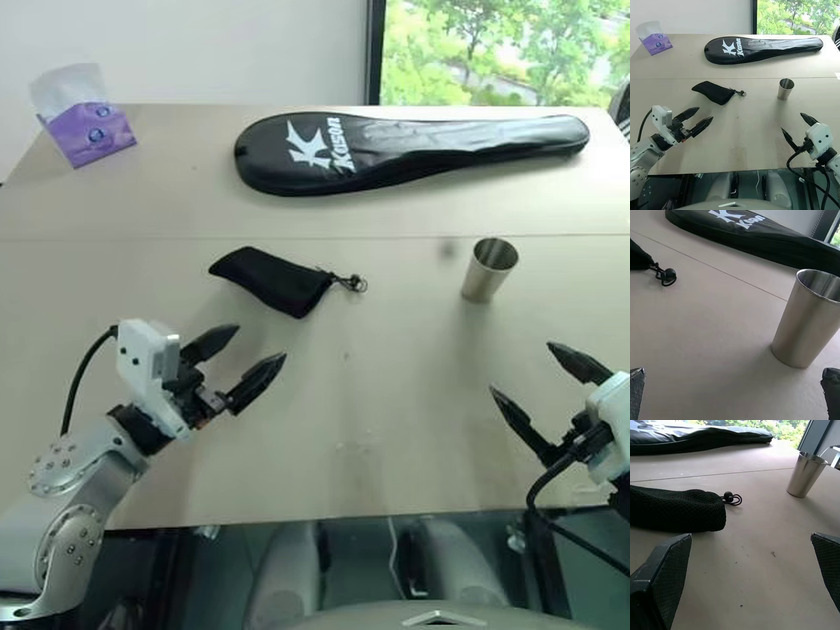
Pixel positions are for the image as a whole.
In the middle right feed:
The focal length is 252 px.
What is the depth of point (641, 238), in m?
0.402
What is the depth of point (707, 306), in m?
0.292
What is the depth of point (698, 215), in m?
0.460
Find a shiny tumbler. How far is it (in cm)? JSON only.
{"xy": [816, 316], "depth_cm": 20.2}
